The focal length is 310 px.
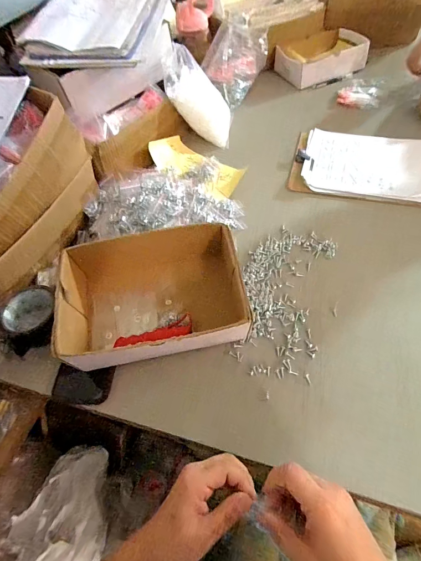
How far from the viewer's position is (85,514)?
655 millimetres

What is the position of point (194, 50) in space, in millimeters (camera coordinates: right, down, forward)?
(-51, -731, 976)

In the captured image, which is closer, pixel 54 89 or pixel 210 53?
pixel 54 89

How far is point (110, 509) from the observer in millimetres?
695

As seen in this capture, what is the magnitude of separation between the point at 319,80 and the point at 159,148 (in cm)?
56.0

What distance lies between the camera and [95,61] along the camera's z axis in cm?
63.9

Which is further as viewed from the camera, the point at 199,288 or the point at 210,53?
the point at 210,53

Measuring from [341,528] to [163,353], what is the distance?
0.293m

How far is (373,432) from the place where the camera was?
38.8cm

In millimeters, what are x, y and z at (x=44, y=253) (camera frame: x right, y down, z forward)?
(-297, -50, 576)

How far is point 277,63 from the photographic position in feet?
3.188

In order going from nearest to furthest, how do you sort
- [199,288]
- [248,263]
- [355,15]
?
[199,288], [248,263], [355,15]

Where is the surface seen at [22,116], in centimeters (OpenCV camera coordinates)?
(-29.7, -26.2, 50.5)

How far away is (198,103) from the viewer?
742 mm

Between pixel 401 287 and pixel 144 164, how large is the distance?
1.944 ft

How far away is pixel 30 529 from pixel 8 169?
668mm

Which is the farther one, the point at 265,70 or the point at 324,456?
the point at 265,70

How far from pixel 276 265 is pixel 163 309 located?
8.35 inches

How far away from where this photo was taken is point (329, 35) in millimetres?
1038

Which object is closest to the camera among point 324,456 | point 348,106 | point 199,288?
point 324,456

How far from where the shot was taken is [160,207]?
1.935 ft

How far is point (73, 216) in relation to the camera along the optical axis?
0.617 metres

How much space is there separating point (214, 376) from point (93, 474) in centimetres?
42.2
